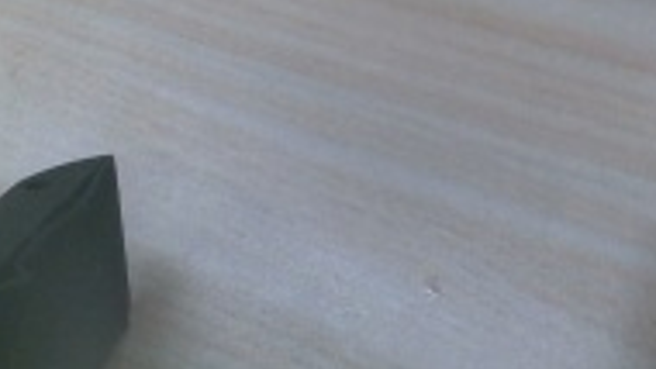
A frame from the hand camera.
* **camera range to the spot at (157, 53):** 0.127 meters
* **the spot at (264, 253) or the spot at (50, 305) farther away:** the spot at (264, 253)
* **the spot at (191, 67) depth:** 0.125 meters
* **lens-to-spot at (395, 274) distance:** 0.109 meters
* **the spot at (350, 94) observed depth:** 0.122 meters
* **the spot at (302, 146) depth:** 0.118 meters
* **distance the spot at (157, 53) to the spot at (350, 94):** 0.033 meters
